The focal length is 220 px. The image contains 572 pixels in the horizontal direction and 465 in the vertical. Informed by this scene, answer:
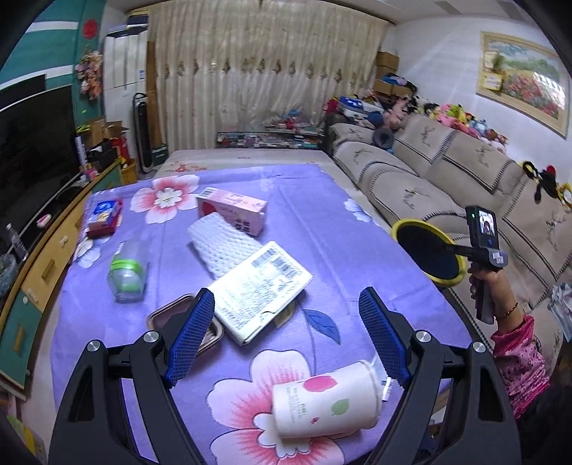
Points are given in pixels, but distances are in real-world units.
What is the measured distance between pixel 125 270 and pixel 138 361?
8.56 inches

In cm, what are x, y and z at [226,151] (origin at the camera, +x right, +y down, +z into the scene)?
(-63.5, -92.8, 224.2)

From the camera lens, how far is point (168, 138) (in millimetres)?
2366

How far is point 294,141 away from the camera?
2.430 metres

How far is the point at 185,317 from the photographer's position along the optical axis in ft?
0.286

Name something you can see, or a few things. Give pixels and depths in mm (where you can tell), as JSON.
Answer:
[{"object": "blue-red packet", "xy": [104, 218], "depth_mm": 313}, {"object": "white paper cup", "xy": [325, 400], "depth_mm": 133}, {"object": "flat white box", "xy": [257, 290], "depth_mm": 235}, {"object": "purple flowered cloth", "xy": [357, 250], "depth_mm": 359}, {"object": "brown tray", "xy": [167, 315]}, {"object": "low cabinet", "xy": [47, 264]}]

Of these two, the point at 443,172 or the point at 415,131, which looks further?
the point at 415,131

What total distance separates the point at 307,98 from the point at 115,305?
295.8 cm

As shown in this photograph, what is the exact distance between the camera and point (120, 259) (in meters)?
0.225

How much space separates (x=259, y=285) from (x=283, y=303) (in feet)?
0.107

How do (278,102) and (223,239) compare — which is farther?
(278,102)

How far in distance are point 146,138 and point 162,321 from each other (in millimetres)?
2420

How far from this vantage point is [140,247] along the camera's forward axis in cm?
25.8

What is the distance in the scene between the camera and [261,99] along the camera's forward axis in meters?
2.416

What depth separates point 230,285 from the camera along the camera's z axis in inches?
9.09

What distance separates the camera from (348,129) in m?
1.985

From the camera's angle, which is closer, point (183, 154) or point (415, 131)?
point (415, 131)

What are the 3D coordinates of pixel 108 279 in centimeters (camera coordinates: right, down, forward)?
(-22.2, 5.6, 20.9)
